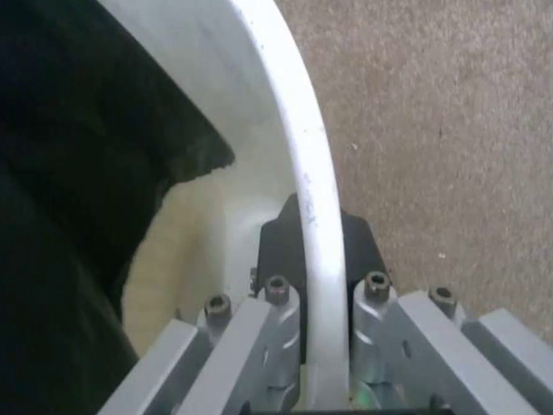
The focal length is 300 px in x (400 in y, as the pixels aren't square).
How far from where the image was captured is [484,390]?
0.056 metres

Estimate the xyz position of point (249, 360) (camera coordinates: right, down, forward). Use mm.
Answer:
(-6, 27, 69)

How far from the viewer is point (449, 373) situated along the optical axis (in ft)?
0.201

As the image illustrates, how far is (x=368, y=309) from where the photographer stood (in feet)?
0.288

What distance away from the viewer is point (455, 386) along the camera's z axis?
0.197ft

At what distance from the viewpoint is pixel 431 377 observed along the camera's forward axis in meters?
0.068

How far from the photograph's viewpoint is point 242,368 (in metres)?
0.066

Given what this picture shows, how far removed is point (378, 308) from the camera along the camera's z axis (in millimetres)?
88

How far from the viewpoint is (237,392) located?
64 mm

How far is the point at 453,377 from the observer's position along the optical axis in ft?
0.199

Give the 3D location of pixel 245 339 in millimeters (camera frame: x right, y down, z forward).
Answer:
(-8, 24, 73)
